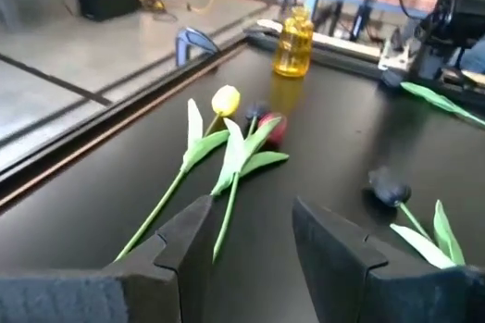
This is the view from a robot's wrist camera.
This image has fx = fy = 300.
- In this gripper-camera shot, is the dark tulip at (391, 190) positioned within 16 inches of the fingertips, measured point to point?
A) Yes
B) No
- A
- Tell me if the fingertips are on the left or right side of the yellow tulip at (226, 97) as seen in the image.
A) right
B) left
- A
- In this photo, which way must the dark tulip at (391, 190) travel vertically to reach the yellow tulip at (226, 97): up or down?
A) down
B) up
- B
